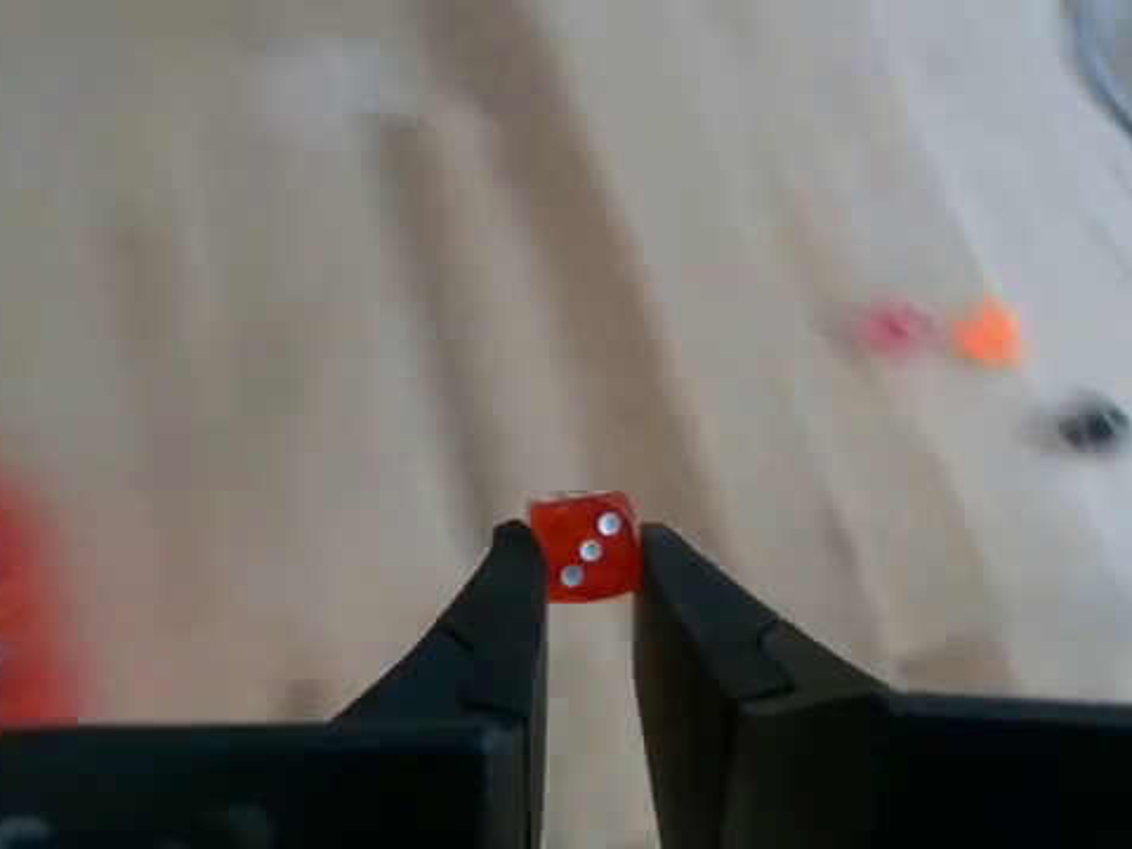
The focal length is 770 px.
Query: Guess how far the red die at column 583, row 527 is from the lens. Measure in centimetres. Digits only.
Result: 10.0
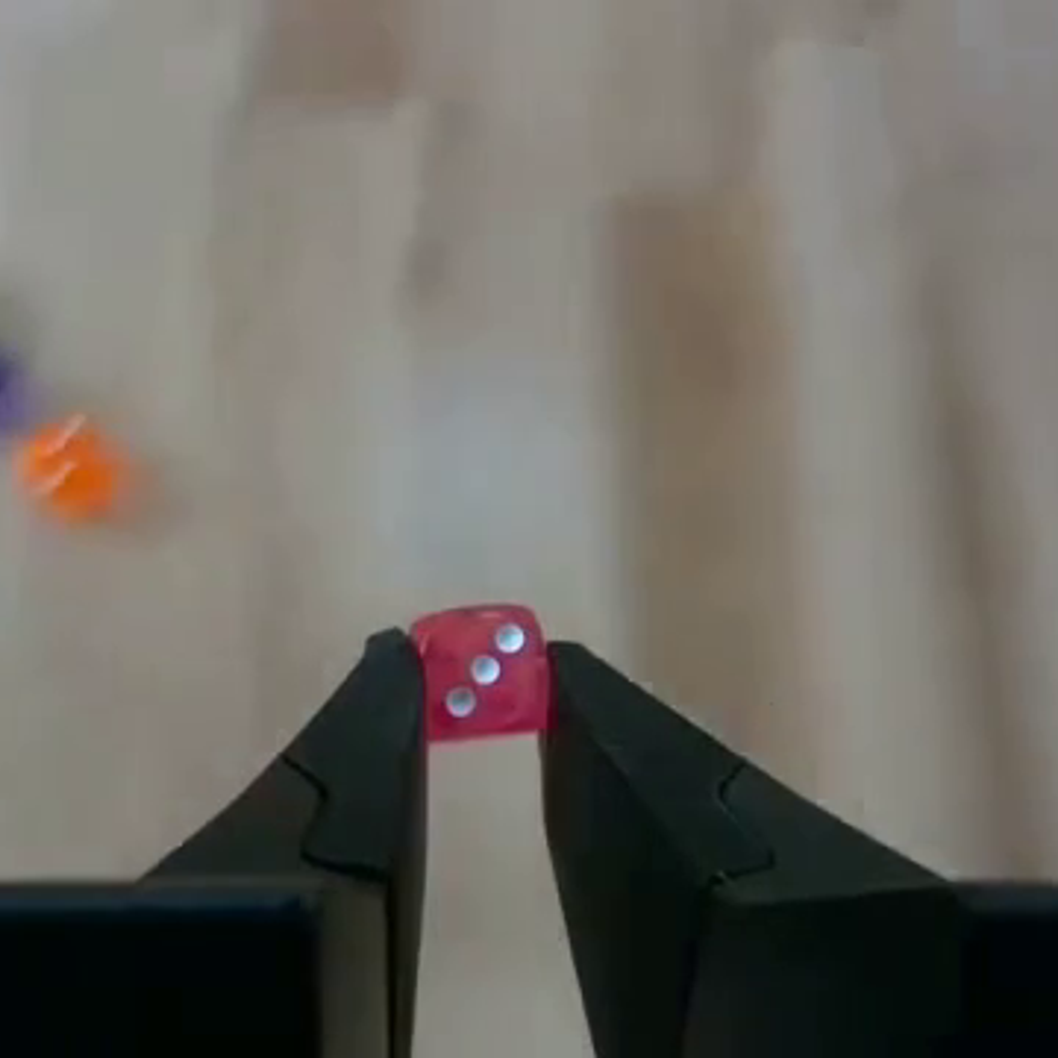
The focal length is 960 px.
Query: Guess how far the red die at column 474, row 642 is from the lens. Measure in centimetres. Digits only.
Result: 9.6
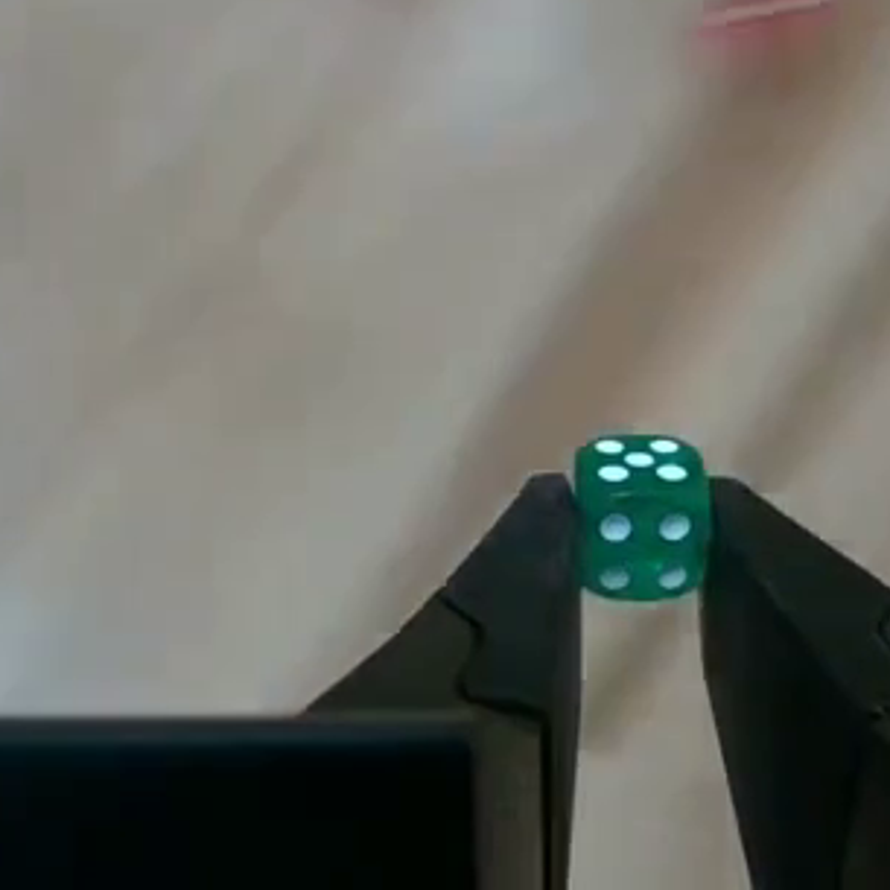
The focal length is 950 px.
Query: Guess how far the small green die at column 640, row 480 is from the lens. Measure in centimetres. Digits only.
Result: 9.7
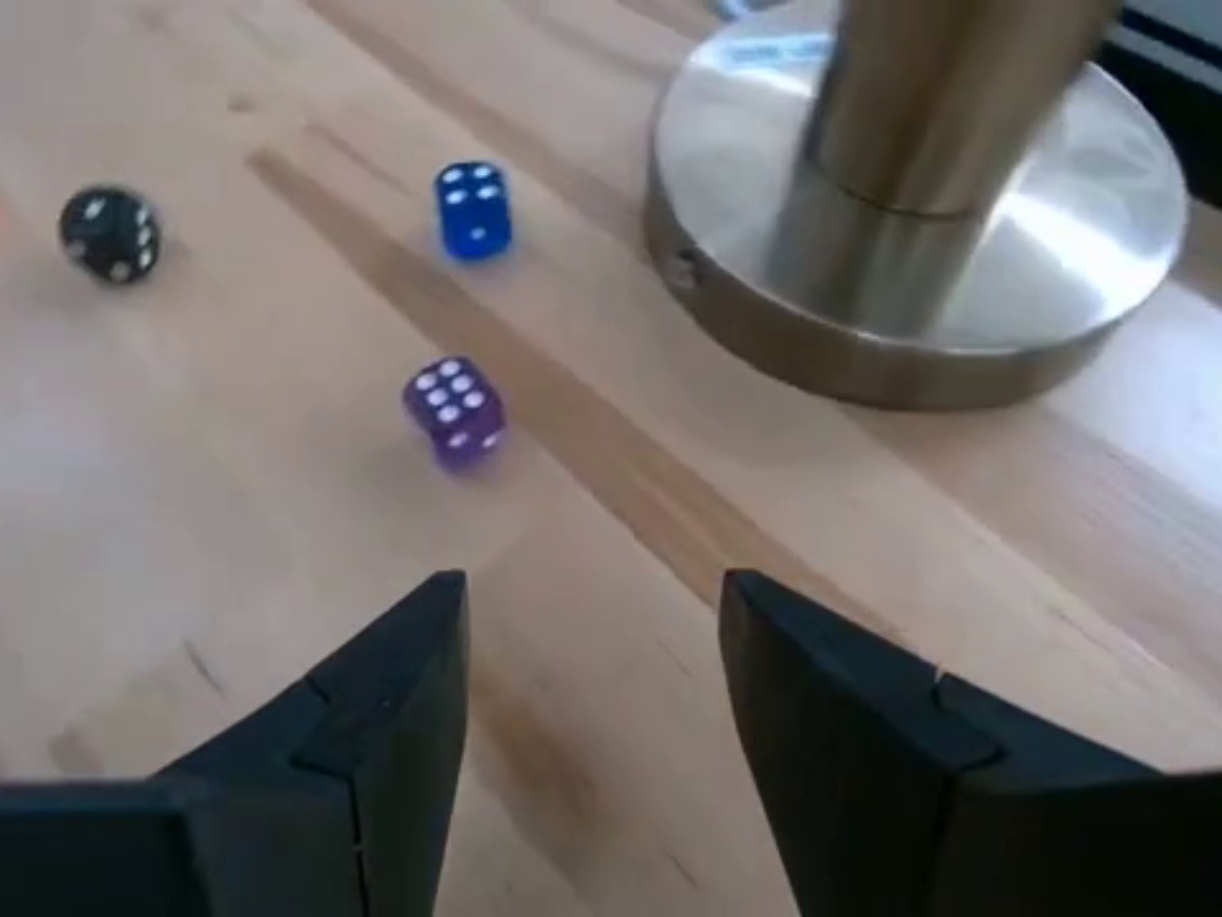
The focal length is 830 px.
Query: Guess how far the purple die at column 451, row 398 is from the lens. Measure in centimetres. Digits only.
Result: 14.0
